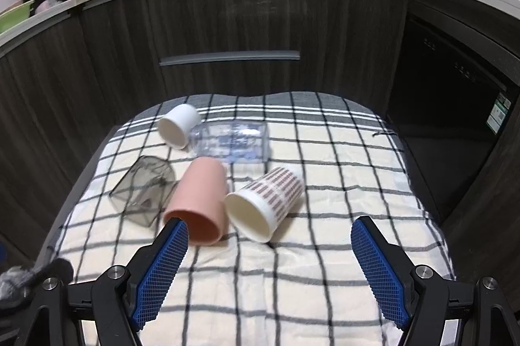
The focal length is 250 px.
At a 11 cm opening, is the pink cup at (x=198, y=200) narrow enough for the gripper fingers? yep
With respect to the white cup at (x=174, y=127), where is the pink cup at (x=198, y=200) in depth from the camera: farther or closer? closer
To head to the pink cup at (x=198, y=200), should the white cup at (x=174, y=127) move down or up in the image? down
